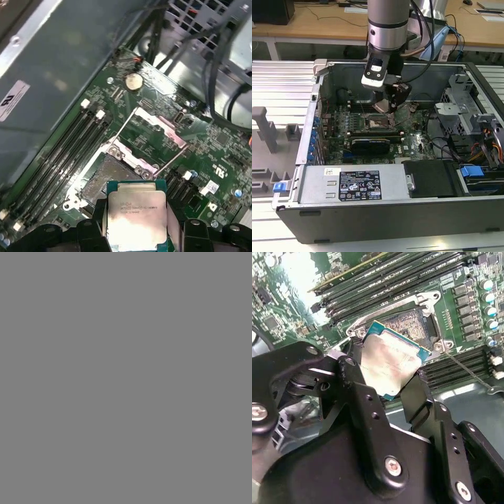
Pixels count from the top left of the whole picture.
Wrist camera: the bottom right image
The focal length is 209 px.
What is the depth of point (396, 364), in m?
0.143
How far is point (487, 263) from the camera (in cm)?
18.4
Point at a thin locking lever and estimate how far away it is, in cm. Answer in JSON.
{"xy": [467, 370], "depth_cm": 24.4}
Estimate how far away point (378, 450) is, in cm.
6.4
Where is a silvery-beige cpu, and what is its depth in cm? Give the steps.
Position in the image: (389, 363)
Opposite edges: (362, 347), (411, 376)
Apparent size = √((411 − 362)² + (376 − 347)²) = 57 px
True size ≈ 4.1 cm
Distance from the camera = focal length × true size / apparent size = 209 × 4.1 / 57 = 15.0 cm
